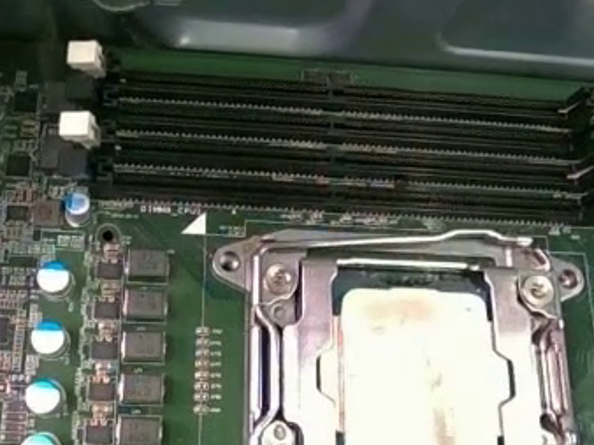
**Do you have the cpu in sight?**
Yes.

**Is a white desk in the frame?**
No.

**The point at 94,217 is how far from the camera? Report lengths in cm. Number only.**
18.2

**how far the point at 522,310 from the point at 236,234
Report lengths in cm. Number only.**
7.9

